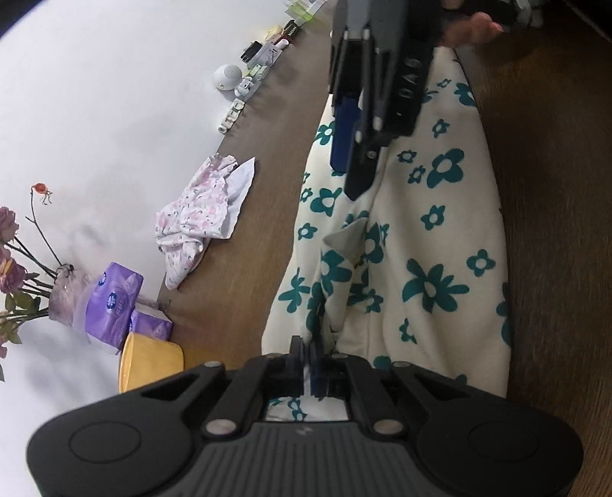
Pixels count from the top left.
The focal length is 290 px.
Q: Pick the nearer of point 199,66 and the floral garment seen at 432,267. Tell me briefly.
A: Closer: the floral garment seen at 432,267
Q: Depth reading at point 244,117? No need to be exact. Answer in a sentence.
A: I'd say 24 in.
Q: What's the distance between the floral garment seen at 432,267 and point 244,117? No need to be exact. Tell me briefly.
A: 26 in or so.
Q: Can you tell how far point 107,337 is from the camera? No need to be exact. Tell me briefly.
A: Somewhere near 14 in.
